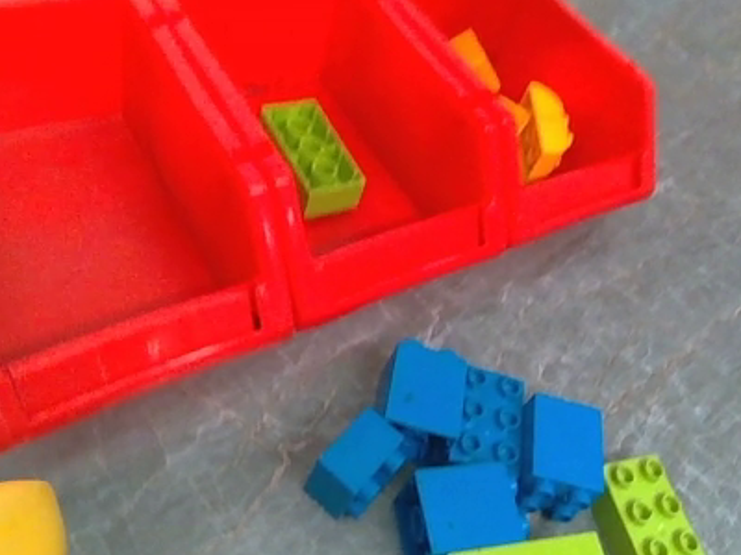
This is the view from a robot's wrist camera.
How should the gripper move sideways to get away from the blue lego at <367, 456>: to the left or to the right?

Right

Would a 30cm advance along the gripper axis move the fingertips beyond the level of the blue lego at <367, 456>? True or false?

True

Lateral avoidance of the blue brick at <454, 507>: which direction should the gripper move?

Left

